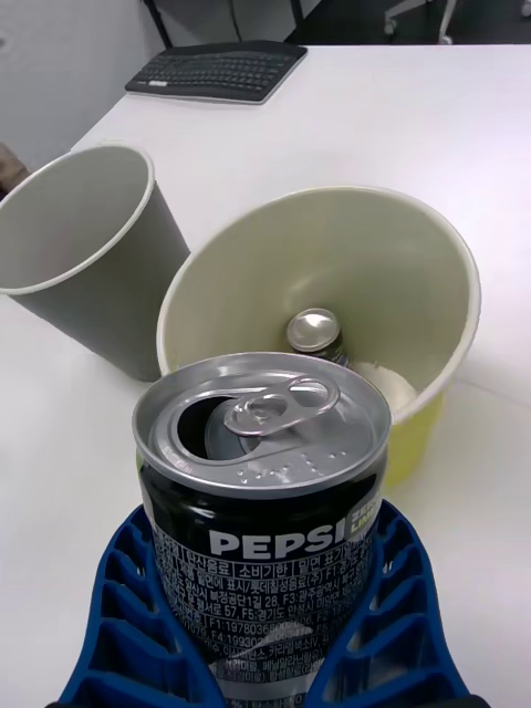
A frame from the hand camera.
From the viewpoint of this photo, point (481, 365) is four hundred fifty-one millimetres away.
In this image, the depth of the green bin at (332, 299) is roughly four hundred eleven millimetres.
Point (212, 216) sits seven hundred seven millimetres from the camera.
In this image, the depth of point (50, 575) is roughly four hundred sixty-seven millimetres.
Looking through the camera, point (406, 37) is about two thousand one hundred twenty-five millimetres away.
Point (419, 141) has a depth from the camera of six hundred forty-six millimetres.
Between point (439, 449) and point (32, 549), the one that lies farther from the camera is point (32, 549).
